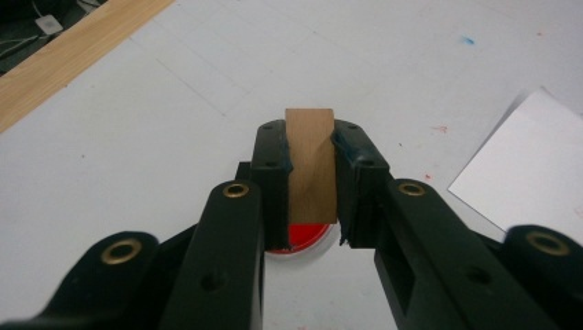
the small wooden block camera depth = 9.9 centimeters.
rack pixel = Rack not visible.
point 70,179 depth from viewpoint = 25.1 centimeters.
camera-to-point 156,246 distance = 6.3 centimeters.
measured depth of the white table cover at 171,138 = 25.7 centimeters.
